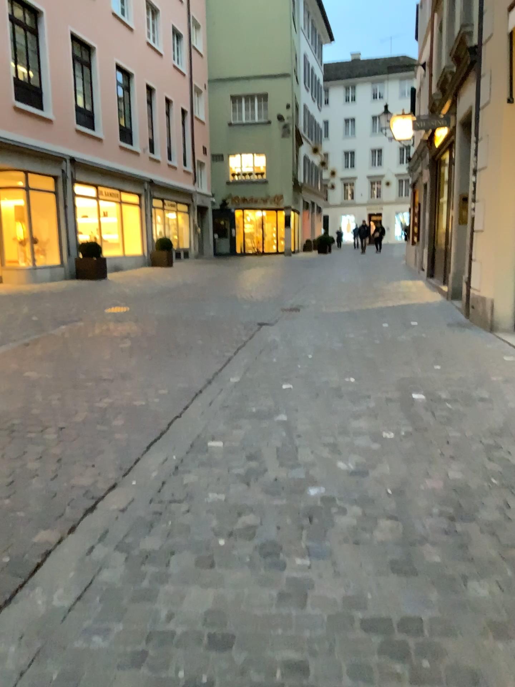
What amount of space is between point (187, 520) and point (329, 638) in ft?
3.08

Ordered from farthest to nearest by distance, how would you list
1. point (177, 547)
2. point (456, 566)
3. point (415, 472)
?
point (415, 472) > point (177, 547) > point (456, 566)

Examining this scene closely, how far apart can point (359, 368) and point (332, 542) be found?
2548 millimetres

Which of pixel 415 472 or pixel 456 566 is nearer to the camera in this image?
pixel 456 566

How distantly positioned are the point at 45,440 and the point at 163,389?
1.11 meters

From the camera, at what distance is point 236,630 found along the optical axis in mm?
1797

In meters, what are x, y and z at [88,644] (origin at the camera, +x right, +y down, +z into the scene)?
(-0.52, 0.96, 1.77)

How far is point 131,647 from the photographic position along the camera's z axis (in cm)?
175

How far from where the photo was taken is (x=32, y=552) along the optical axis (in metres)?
2.29

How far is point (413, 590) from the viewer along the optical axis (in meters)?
1.97

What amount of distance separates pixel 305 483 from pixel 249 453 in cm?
49

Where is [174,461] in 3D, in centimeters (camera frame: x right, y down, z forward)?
(-45, 69, 314)

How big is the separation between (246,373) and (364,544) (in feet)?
8.34

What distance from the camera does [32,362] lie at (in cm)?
474

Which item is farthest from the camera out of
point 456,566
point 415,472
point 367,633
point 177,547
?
point 415,472

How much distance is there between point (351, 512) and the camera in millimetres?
2523

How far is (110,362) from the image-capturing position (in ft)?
15.9

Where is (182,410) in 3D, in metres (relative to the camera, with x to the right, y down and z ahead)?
(-0.51, 0.52, 3.96)

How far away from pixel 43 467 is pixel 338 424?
1766 millimetres

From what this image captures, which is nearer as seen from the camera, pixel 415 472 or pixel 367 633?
pixel 367 633

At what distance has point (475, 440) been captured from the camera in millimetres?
3285

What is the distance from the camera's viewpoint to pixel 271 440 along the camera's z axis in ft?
11.2
